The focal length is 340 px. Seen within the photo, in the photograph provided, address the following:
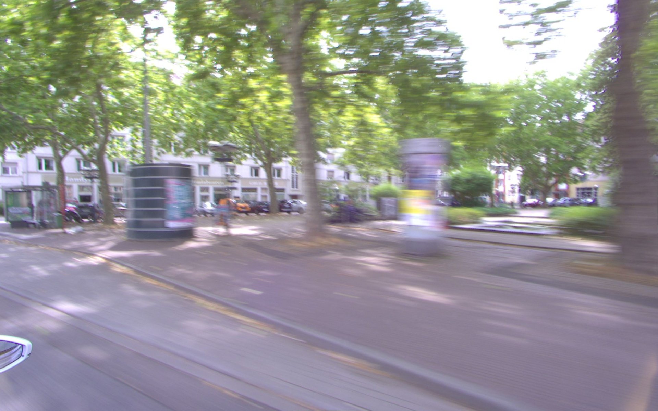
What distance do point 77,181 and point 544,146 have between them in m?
56.9

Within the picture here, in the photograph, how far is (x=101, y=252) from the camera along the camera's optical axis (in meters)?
10.6

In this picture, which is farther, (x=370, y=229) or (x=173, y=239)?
(x=370, y=229)

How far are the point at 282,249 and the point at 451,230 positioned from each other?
746cm

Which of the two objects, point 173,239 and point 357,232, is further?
point 357,232

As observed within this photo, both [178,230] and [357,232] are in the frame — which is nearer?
[178,230]

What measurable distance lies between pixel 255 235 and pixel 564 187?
6841 cm

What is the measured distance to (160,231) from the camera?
12.3m

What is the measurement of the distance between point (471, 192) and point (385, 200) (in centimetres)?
780

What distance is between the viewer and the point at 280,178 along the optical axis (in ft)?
180

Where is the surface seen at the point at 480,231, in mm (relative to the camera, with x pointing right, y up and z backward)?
(5787, -713, -12872)

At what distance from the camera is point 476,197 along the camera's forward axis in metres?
25.5

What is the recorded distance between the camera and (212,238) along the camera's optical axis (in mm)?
13240

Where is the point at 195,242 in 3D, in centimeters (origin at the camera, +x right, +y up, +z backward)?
(-473, -105, -1190)

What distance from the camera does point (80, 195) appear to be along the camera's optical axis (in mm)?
40533

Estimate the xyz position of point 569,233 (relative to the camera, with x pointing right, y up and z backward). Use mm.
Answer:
(7682, -655, -10781)

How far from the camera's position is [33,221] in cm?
2110

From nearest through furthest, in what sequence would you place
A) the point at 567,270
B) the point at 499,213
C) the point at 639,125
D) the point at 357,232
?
the point at 639,125
the point at 567,270
the point at 357,232
the point at 499,213

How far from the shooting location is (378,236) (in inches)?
506

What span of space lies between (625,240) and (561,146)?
1710 inches

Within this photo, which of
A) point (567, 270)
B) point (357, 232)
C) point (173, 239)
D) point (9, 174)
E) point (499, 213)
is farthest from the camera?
point (9, 174)

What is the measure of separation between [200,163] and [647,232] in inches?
1932

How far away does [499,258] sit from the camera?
8117 mm
